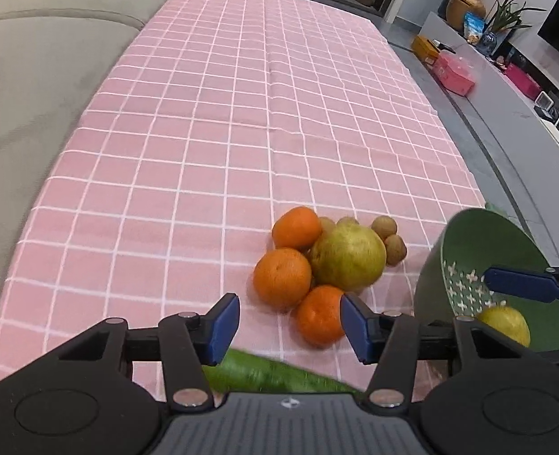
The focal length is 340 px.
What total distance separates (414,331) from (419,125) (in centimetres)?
53.1

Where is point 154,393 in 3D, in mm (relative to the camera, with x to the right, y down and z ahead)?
(-90, 119, 207)

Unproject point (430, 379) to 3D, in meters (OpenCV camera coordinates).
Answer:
(0.134, 0.137, 0.255)

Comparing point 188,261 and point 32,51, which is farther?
point 32,51

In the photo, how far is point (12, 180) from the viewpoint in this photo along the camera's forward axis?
276mm

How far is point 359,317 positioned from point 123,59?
0.521 m

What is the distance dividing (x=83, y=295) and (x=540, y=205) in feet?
5.827

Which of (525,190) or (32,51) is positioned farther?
(525,190)

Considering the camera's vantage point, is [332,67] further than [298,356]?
Yes

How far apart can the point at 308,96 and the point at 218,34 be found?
9.42 inches

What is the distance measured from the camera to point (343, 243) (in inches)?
10.19

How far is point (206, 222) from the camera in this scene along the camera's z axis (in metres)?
0.308

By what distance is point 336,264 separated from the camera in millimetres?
257

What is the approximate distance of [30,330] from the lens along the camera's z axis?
0.664ft

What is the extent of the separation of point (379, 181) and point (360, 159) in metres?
0.040

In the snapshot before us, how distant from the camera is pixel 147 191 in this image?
31.1cm

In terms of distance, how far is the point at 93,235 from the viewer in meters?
0.268

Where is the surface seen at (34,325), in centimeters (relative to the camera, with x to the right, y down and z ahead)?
(-19.7, 7.9, 20.7)

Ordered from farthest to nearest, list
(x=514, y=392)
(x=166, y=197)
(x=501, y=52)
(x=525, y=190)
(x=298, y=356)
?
(x=501, y=52) > (x=525, y=190) > (x=166, y=197) > (x=298, y=356) > (x=514, y=392)

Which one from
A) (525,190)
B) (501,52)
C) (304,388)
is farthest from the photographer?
(501,52)

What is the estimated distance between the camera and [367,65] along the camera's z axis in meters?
0.630

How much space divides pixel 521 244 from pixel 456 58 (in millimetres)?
2079

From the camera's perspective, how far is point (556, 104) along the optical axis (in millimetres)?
1307
